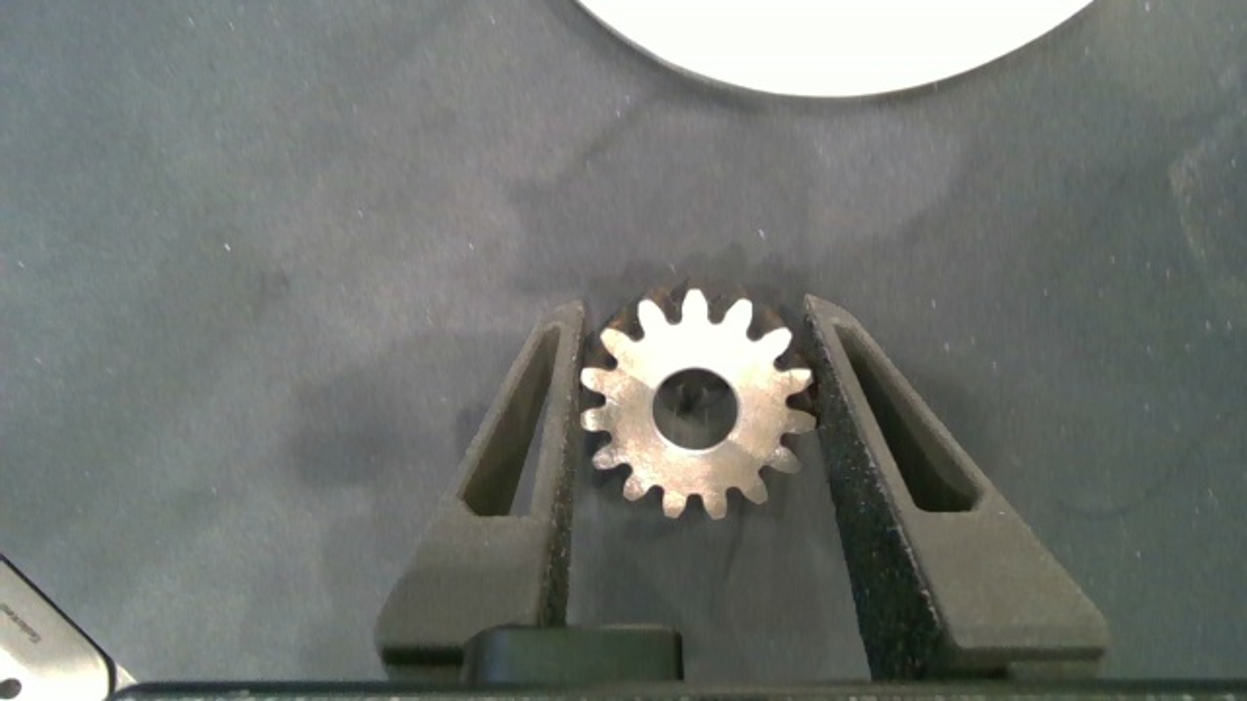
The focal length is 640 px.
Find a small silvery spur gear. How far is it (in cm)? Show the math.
Pixel: (704, 347)
Endpoints: (692, 289), (701, 501)
Size in pixels = sqrt((701 - 692)^2 + (501 - 289)^2) = 212 px
Real size ≈ 3.5 cm
Depth = focal length * real size / size in pixels = 640 * 3.5 / 212 = 10.6 cm
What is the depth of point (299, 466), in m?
0.14
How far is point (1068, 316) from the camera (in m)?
0.12
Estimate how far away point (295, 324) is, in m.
0.14
